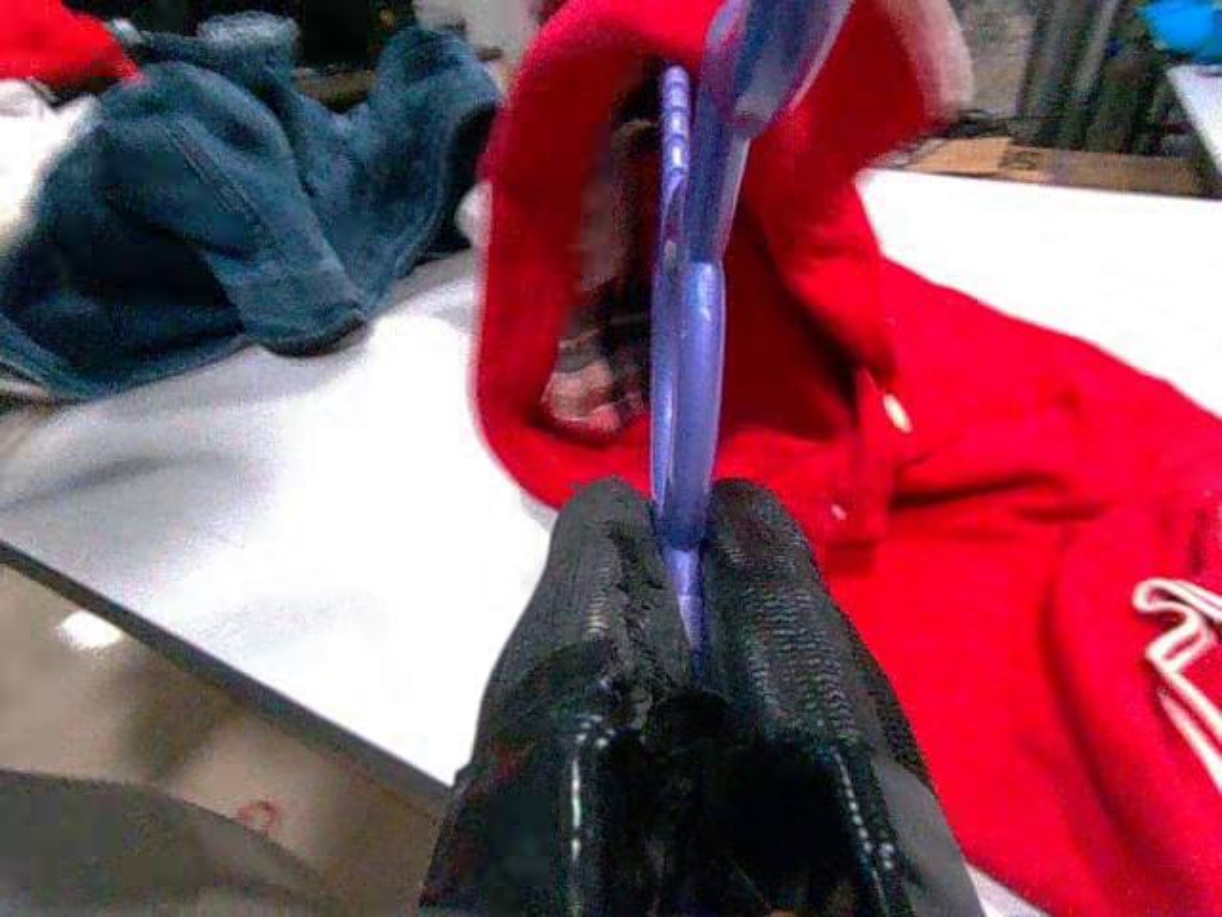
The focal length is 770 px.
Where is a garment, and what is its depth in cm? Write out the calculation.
Pixel: (222, 214)
Endpoints: (37, 213), (451, 213)
Apparent size = 451 - 37 = 414 px
Actual size ~ 23.0 cm
Distance = focal length * actual size / apparent size = 770 * 23.0 / 414 = 42.8 cm
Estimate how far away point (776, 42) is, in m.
0.06
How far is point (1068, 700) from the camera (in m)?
0.21
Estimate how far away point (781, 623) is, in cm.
6.6
